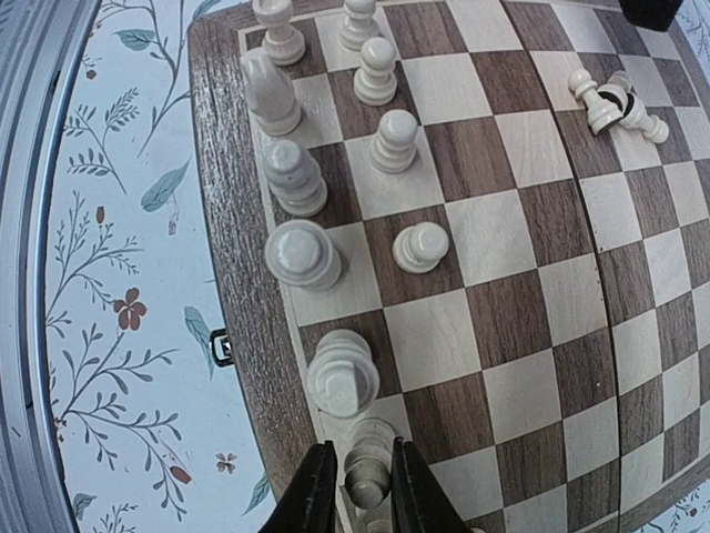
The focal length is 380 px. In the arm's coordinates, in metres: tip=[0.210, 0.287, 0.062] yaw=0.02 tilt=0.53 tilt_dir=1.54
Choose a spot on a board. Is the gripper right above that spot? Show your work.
Board: pixel (544, 361)
Where the gripper would land: (361, 457)
Error right in the image ≈ 0.070 m
Error up in the image ≈ 0.018 m
Image right, in the arm's axes = (cos(yaw), sin(yaw)) = (cos(0.02), sin(0.02)) = (1.000, 0.020)
Image up, in the arm's axes = (-sin(yaw), cos(yaw)) = (-0.020, 1.000)
Move = error right × image right + error up × image up = 0.070 × (1.000, 0.020) + 0.018 × (-0.020, 1.000) = (0.070, 0.019) m
Target = tip + move = (0.210, 0.287) + (0.070, 0.019) = (0.280, 0.306) m
Length of the move = √(0.070² + 0.019²) = 0.073 m
Lined up (within 0.02 m)? 0.073 ≥ 0.02, so no
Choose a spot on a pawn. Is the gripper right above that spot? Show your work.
Pawn: pixel (375, 82)
Where the gripper would land: (361, 457)
Error right in the image ≈ 0.008 m
Error up in the image ≈ 0.118 m
Image right, in the arm's axes = (cos(yaw), sin(yaw)) = (cos(0.02), sin(0.02)) = (1.000, 0.020)
Image up, in the arm's axes = (-sin(yaw), cos(yaw)) = (-0.020, 1.000)
Move = error right × image right + error up × image up = 0.008 × (1.000, 0.020) + 0.118 × (-0.020, 1.000) = (0.006, 0.118) m
Target = tip + move = (0.210, 0.287) + (0.006, 0.118) = (0.216, 0.405) m
Length of the move = √(0.006² + 0.118²) = 0.118 m
Lined up (within 0.02 m)? 0.118 ≥ 0.02, so no
